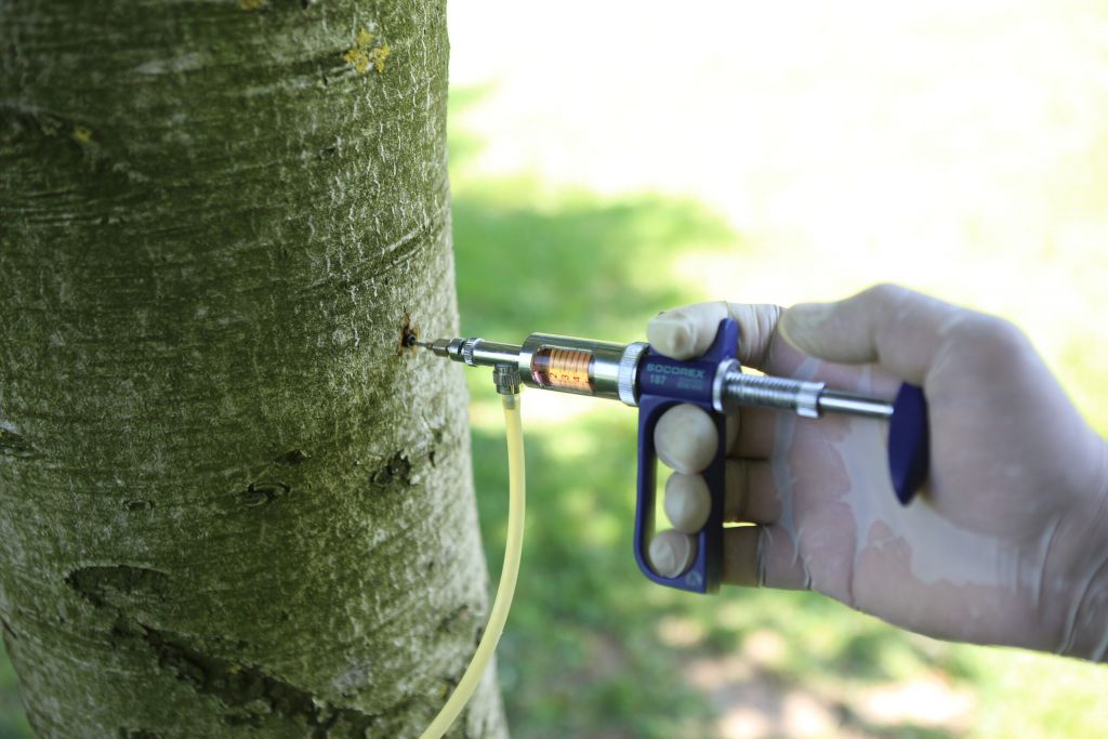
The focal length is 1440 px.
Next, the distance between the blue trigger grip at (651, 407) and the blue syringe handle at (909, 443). Around 9.4 centimetres.
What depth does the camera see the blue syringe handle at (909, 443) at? Around 47.0 centimetres.
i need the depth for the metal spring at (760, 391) Around 49.1 centimetres.
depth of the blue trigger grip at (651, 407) Around 51.7 centimetres.
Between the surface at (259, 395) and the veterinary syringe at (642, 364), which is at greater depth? The veterinary syringe at (642, 364).
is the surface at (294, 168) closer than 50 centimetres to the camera Yes.
